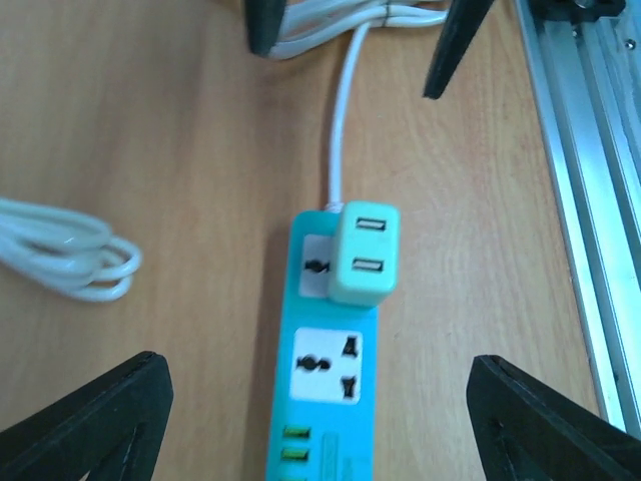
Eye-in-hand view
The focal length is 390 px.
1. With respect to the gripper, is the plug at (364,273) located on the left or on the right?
The plug at (364,273)? right.
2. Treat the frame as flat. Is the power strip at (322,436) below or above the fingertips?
The power strip at (322,436) appears below the fingertips in the frame.
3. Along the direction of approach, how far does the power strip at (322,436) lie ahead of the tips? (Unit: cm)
About 5.2 cm along the axis.
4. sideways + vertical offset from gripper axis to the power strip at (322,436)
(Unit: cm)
You'd move 0.1 cm right and 9.1 cm down.
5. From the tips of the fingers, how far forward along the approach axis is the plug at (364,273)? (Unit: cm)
About 6.8 cm.
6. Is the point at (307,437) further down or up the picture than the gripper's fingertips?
The point at (307,437) is further down in the picture.
